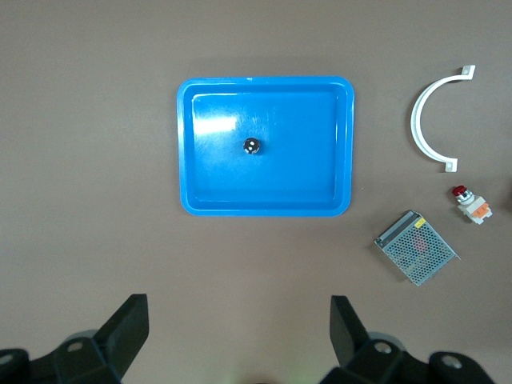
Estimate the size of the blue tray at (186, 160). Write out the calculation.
Physical size: about 33.4 cm
Edges: (178, 146), (352, 146)
Apparent size = 352 - 178 = 174 px
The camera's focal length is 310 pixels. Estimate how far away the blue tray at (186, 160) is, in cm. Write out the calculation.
Distance from the camera = focal length * physical size / apparent size = 310 * 33.4 / 174 = 59.5 cm
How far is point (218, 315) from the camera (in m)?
0.682
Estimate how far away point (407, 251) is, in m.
0.609
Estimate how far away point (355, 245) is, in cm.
64.7
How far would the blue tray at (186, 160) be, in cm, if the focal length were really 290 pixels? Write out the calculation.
Distance from the camera = focal length * physical size / apparent size = 290 * 33.4 / 174 = 55.7 cm
